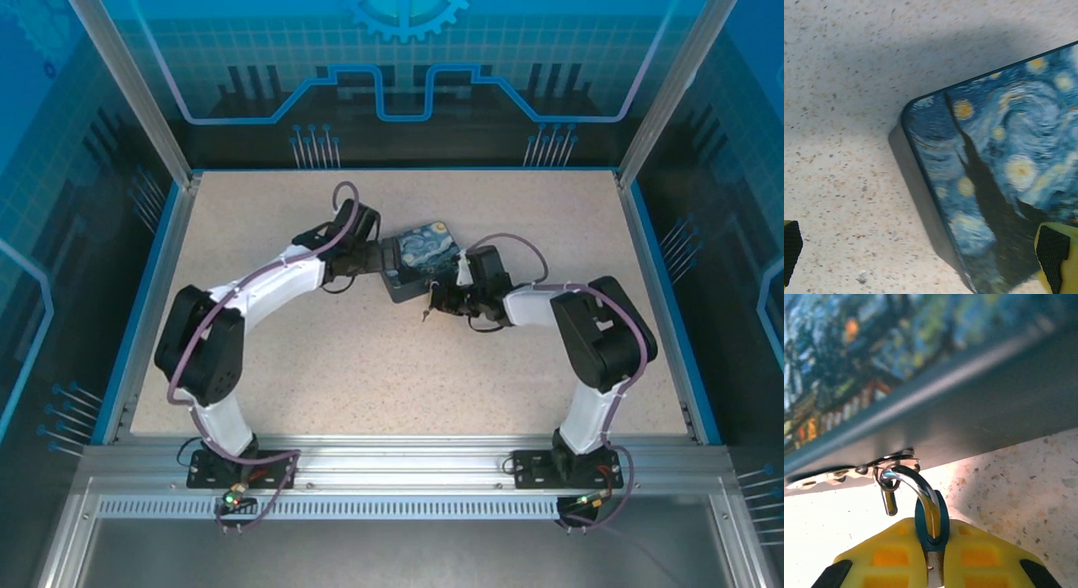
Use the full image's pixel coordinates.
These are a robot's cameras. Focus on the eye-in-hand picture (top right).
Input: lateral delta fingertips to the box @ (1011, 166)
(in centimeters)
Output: Looks like 6.0 centimeters right.
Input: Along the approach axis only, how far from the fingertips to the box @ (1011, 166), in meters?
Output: 0.063 meters ahead.
